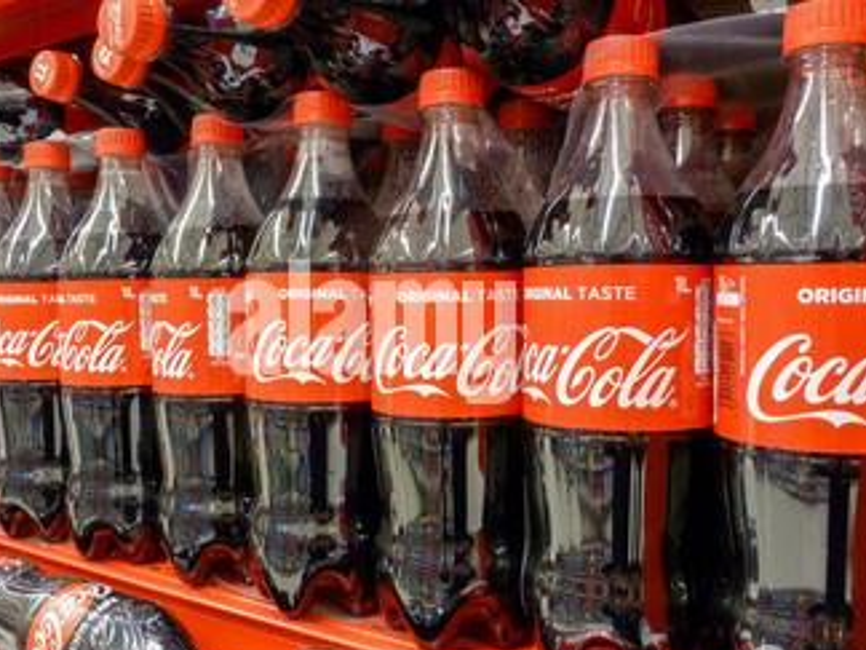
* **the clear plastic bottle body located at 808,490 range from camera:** 544 millimeters
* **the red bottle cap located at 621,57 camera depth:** 596 millimeters
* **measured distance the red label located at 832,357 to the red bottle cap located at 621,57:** 150 millimeters
